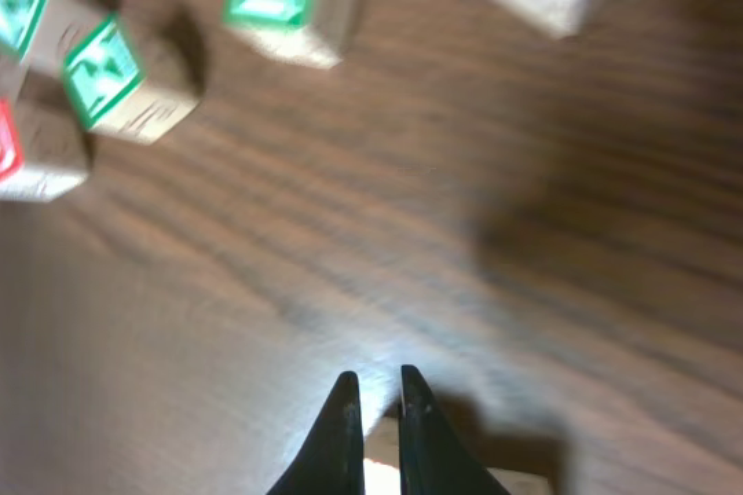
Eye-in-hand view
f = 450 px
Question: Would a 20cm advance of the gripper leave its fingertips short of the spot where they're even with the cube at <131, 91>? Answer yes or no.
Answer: no

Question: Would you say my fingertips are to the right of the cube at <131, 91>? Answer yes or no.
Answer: yes

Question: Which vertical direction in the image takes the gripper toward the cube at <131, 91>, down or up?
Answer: up

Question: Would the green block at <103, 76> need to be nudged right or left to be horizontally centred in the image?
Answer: right

